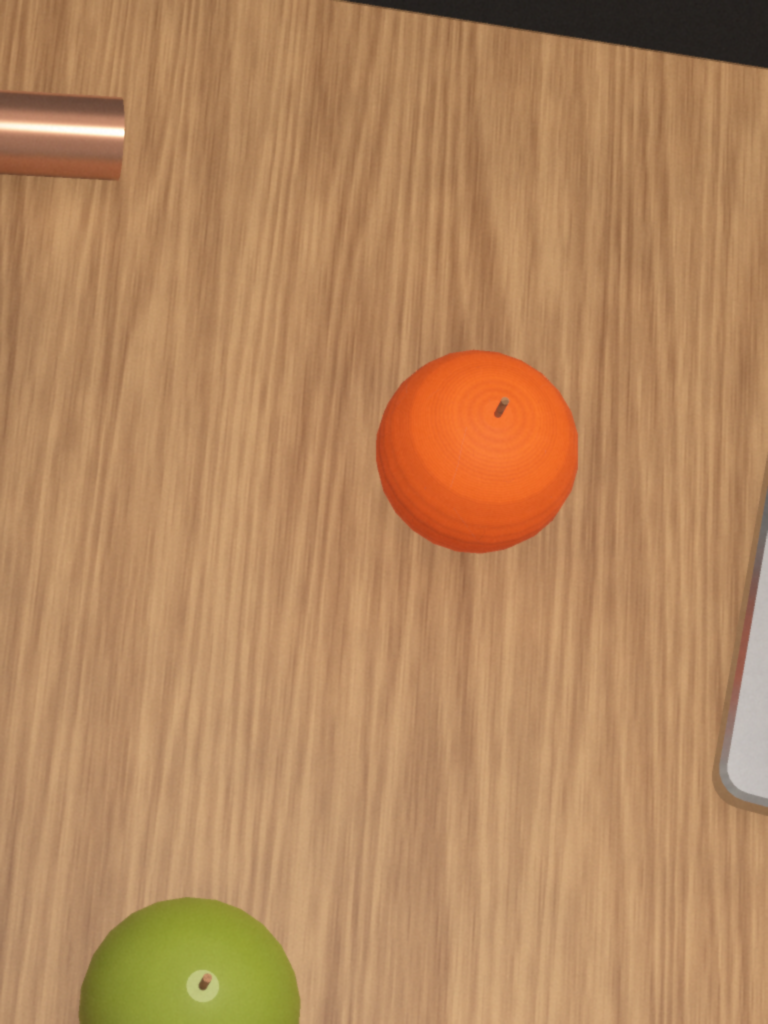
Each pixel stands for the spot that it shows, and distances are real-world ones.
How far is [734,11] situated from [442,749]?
68.7 cm

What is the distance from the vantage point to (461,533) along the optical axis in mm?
882

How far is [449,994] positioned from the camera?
86.4 centimetres

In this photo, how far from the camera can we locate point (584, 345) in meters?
0.955

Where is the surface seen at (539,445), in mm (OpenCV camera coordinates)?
(47, -20, 876)

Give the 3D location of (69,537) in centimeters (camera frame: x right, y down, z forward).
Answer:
(-9.8, 0.8, 89.6)

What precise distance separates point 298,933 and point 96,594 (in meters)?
0.122

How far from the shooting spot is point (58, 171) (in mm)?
927

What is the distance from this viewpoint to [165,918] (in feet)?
2.645

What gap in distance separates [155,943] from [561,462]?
197 millimetres

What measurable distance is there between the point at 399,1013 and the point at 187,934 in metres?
0.089

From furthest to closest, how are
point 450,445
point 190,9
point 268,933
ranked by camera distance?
point 190,9, point 450,445, point 268,933

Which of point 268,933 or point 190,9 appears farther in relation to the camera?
point 190,9

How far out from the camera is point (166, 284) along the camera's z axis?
0.934 metres

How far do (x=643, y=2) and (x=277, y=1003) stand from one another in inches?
31.28

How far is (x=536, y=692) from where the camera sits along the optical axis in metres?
0.906

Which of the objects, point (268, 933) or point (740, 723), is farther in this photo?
point (740, 723)

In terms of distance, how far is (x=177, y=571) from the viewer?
35.37 inches

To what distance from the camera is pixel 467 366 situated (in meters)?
0.883

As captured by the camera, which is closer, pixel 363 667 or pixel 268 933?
pixel 268 933

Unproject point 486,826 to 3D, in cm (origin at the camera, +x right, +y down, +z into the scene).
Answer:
(3.1, 9.7, 88.6)

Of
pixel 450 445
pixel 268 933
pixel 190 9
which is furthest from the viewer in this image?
pixel 190 9

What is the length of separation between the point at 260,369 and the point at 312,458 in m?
0.034
